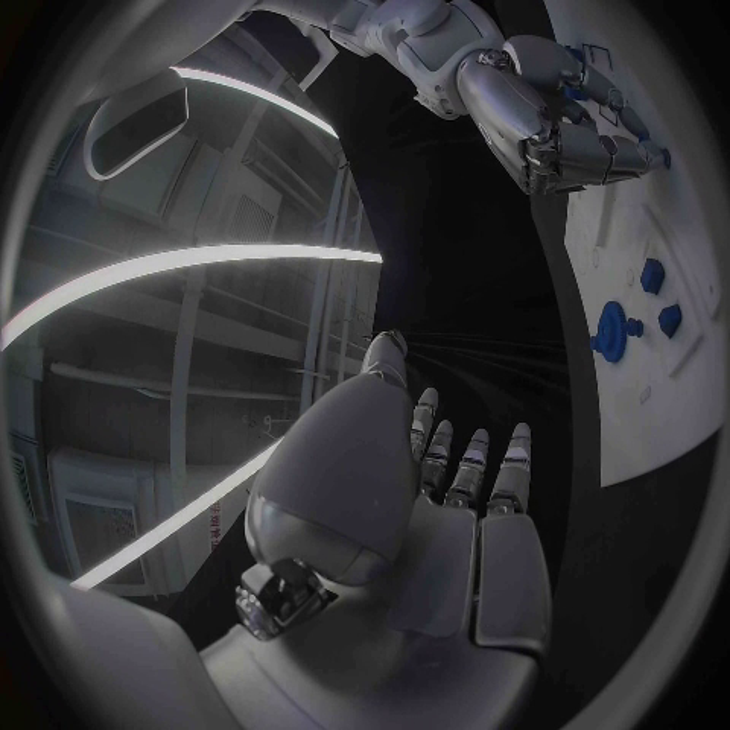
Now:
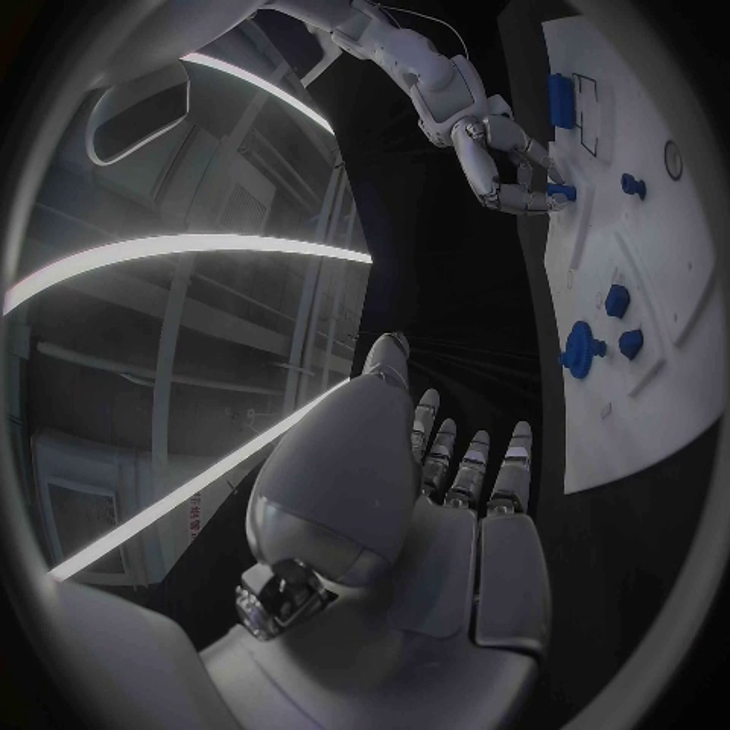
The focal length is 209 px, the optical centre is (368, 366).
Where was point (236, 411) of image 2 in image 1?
[253, 419]
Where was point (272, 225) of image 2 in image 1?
[280, 232]
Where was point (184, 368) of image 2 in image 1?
[200, 380]
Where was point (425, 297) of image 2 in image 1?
[438, 292]
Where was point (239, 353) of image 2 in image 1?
[253, 362]
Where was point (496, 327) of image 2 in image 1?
[513, 317]
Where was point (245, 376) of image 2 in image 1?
[260, 384]
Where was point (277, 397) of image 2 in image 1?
[293, 403]
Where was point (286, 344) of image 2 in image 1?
[300, 349]
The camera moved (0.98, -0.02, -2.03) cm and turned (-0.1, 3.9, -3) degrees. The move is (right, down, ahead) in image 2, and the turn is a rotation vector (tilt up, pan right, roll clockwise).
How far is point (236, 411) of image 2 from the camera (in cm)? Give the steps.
Same point in image 1: (253, 419)
Lens distortion: too large to triangulate
Depth by eye ~ 212.5 cm
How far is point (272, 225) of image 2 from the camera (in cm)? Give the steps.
Same point in image 1: (280, 232)
Lens distortion: too large to triangulate
Depth by eye ~ 220.0 cm
